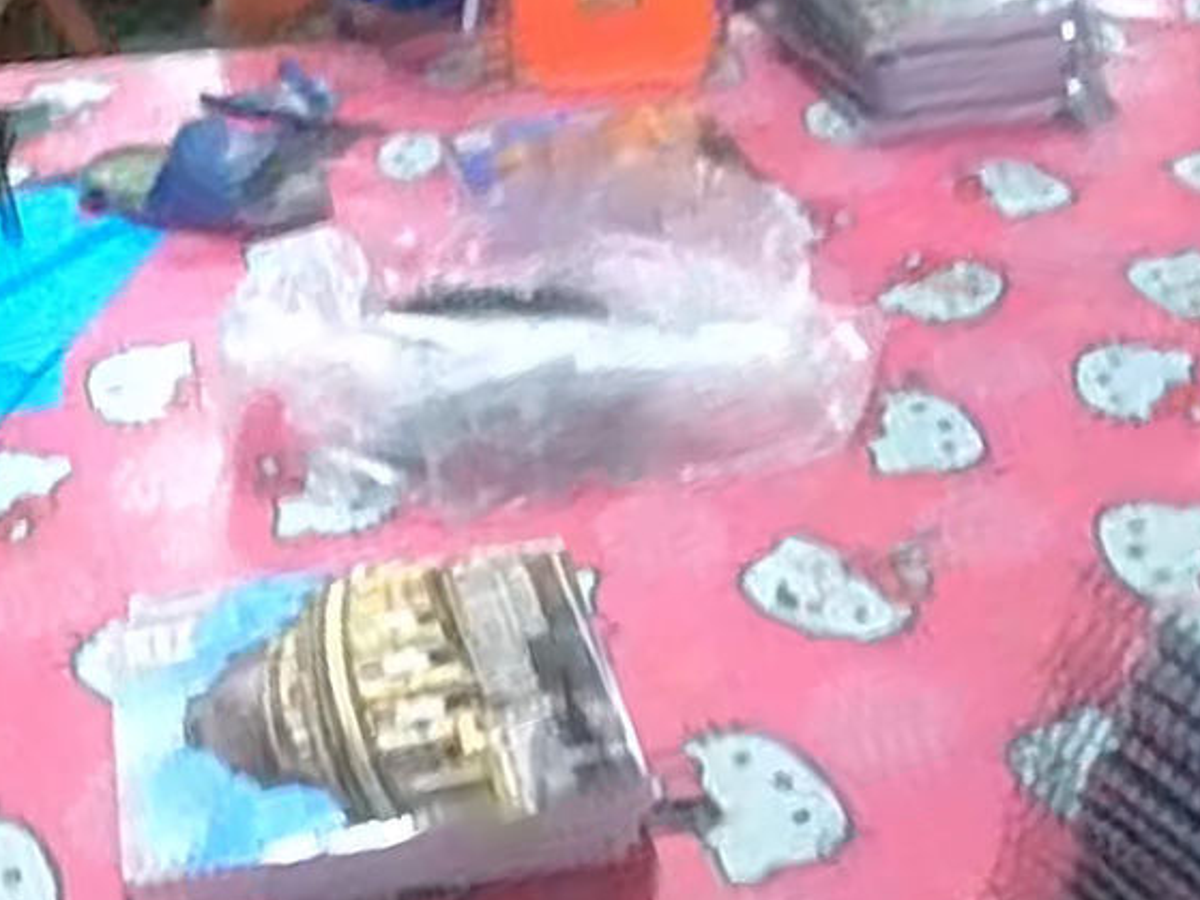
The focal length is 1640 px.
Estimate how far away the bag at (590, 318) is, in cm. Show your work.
Opposite edges: (221, 364), (815, 273)
Real size ≈ 33.2 cm
Size in the image = sqrt((815 - 221)^2 + (364 - 273)^2) = 601 px
Depth = focal length * real size / size in the image = 1640 * 33.2 / 601 = 90.6 cm
